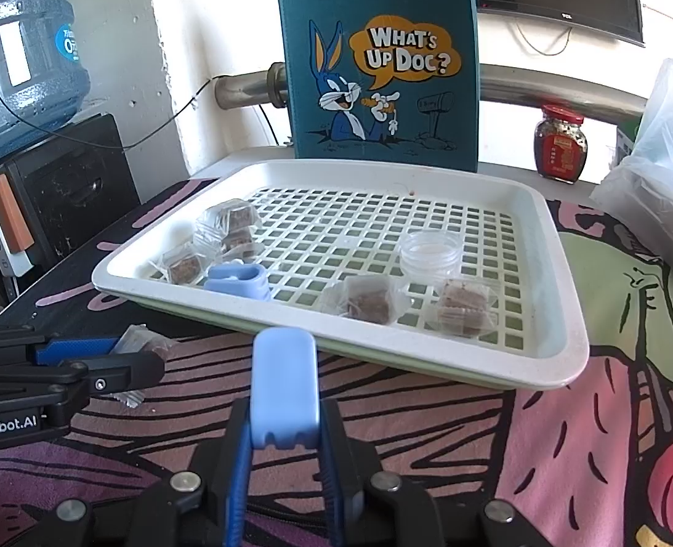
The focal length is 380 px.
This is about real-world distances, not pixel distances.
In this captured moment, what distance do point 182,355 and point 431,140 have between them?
0.402m

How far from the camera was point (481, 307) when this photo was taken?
19.3 centimetres

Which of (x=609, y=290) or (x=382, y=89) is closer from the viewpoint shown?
(x=609, y=290)

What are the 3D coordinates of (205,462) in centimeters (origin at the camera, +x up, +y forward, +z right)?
(-4.6, 8.0, -3.1)

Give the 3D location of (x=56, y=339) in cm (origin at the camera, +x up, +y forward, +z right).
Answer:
(-3.2, 15.8, -14.7)

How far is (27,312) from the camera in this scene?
25.7 cm

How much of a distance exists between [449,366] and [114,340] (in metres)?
0.173

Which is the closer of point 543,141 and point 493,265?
point 493,265

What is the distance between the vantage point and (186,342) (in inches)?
8.68

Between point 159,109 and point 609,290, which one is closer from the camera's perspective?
point 609,290

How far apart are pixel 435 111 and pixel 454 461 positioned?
0.422 meters

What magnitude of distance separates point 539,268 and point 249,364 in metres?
0.198

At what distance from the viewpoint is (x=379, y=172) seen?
1.225 ft

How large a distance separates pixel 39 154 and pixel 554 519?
1.937ft

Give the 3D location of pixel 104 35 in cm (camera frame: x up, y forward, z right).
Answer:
(40.3, 43.8, -35.3)

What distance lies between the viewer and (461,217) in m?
0.323

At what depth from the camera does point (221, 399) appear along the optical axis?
0.183m

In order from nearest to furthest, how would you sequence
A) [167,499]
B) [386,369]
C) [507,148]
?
[167,499], [386,369], [507,148]

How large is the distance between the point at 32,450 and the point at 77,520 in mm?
159

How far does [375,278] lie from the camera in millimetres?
214

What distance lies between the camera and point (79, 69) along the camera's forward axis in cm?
39.1

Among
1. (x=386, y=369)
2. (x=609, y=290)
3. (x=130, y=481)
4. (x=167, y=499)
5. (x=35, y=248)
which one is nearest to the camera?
(x=167, y=499)

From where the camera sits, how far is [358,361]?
20.3cm
